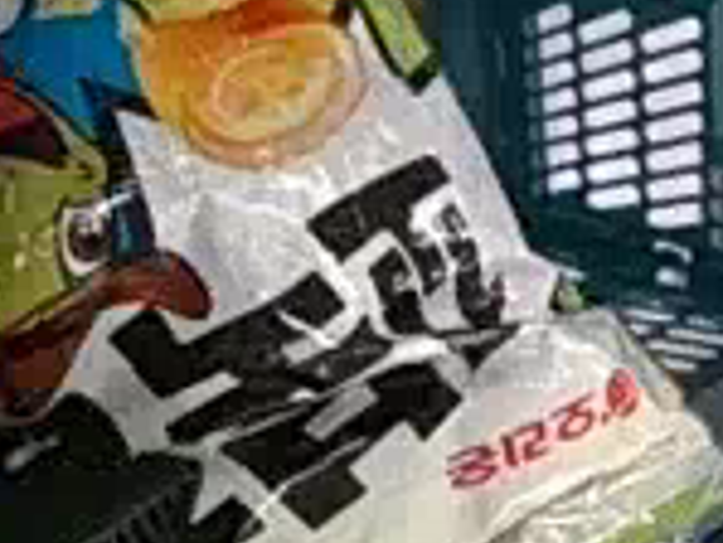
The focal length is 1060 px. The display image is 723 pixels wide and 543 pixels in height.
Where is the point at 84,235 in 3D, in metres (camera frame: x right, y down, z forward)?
(-0.050, -0.007, 0.210)

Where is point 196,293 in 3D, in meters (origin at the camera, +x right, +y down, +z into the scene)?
(-0.030, 0.004, 0.213)

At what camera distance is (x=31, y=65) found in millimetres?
207

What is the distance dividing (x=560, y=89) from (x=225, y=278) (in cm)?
18.4

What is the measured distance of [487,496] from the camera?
0.216 meters

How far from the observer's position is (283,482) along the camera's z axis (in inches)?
8.28

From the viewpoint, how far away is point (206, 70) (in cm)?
21.8

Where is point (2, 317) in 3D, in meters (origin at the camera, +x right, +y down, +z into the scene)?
(-0.064, 0.008, 0.213)

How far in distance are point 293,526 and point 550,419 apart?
0.055 meters

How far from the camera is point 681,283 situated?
12.94 inches

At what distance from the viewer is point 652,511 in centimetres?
22.2

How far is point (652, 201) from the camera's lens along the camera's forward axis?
338mm

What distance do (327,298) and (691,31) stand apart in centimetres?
15.8

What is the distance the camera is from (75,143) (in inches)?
8.20

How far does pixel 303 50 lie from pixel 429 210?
0.143 feet

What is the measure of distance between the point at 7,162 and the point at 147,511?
0.068m

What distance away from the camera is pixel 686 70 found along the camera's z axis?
313mm

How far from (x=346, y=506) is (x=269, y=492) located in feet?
0.049
